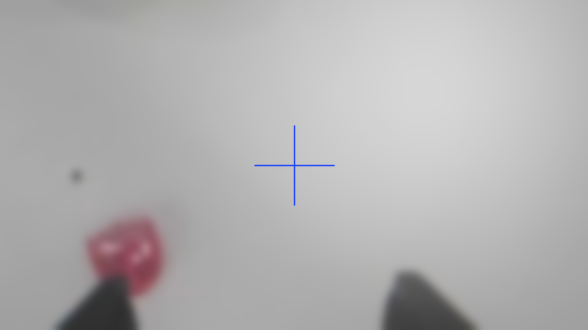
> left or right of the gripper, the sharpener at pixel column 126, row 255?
left
